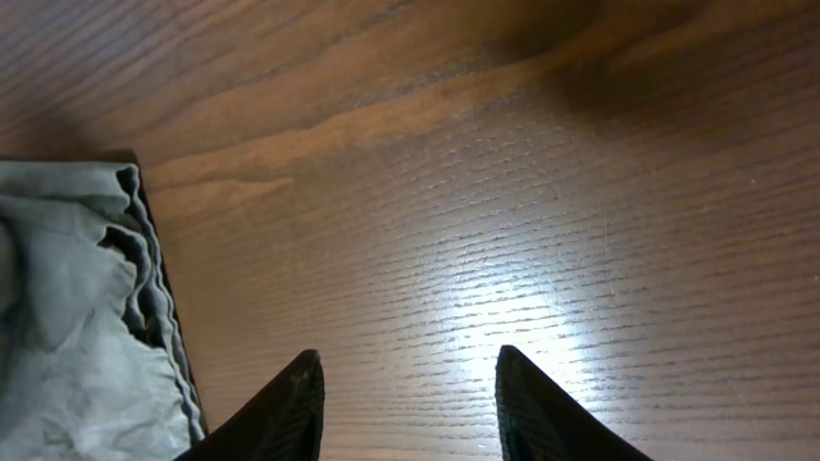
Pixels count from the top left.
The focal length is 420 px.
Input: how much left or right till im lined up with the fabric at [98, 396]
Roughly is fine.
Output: 219mm to the left
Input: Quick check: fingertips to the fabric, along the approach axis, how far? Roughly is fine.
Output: 142mm
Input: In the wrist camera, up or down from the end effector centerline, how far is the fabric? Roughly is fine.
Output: 157mm down
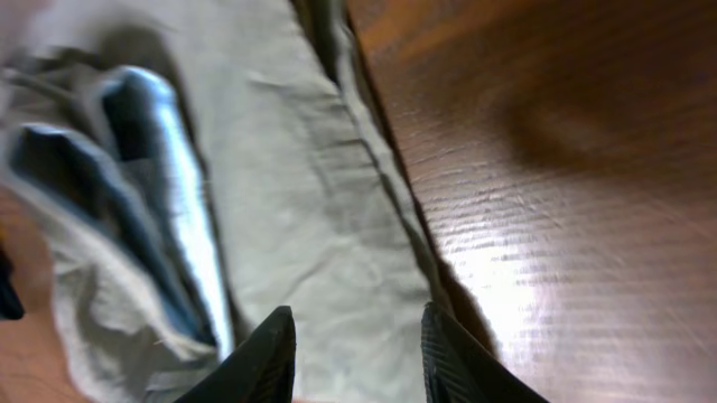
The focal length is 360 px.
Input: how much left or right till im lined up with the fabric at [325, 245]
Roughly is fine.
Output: 14mm to the left
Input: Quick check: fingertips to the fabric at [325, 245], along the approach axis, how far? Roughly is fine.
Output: 69mm
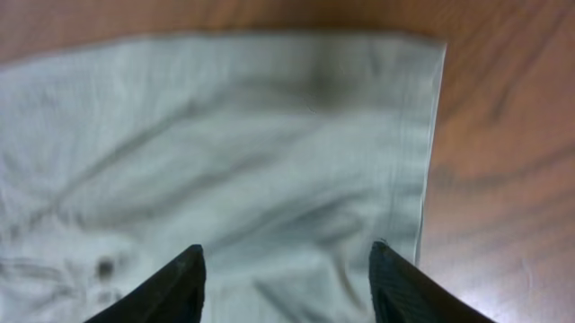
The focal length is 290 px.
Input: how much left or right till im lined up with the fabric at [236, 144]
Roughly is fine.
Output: 43mm to the left
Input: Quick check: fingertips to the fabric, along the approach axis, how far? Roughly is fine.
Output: 163mm
